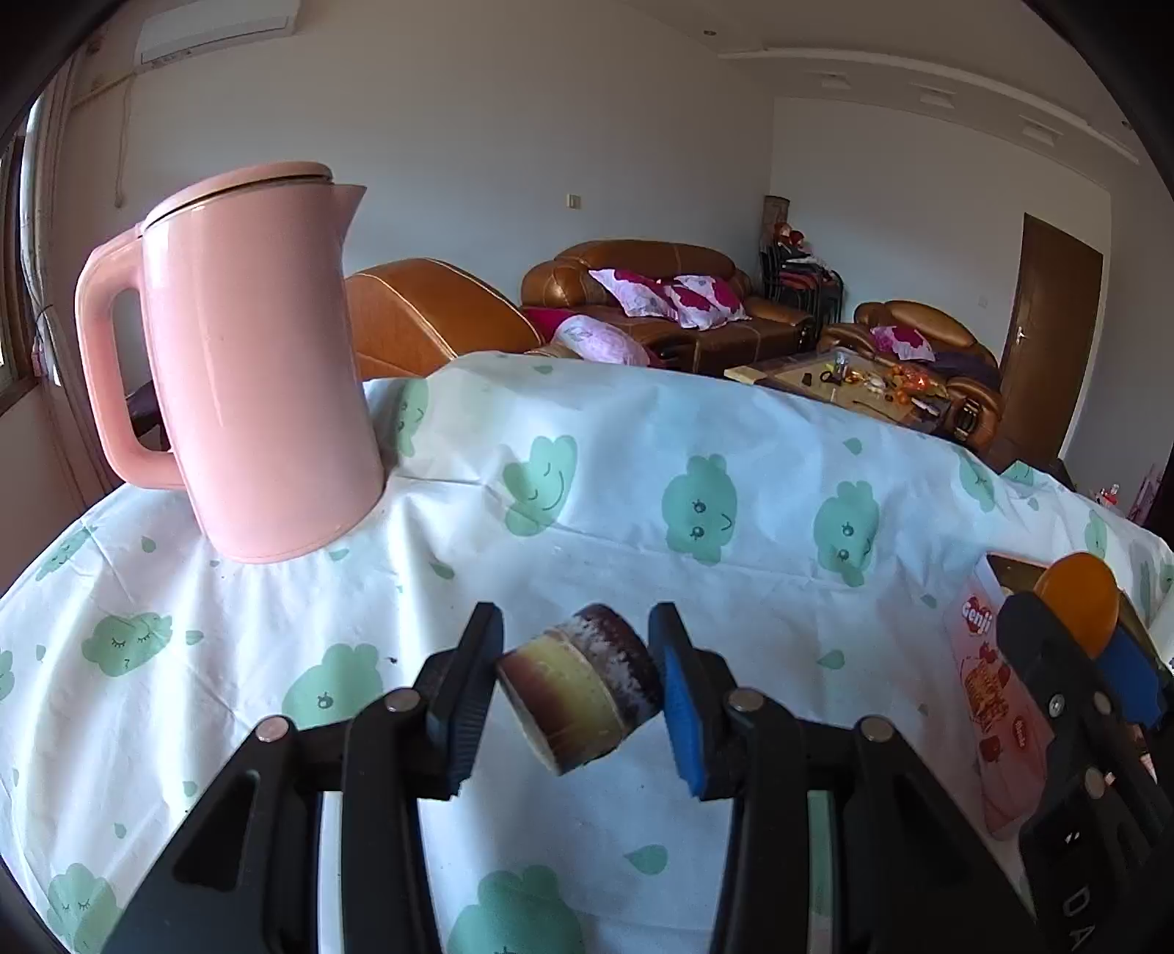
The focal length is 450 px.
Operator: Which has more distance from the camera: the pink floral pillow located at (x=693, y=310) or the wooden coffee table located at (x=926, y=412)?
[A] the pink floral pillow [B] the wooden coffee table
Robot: [A] the pink floral pillow
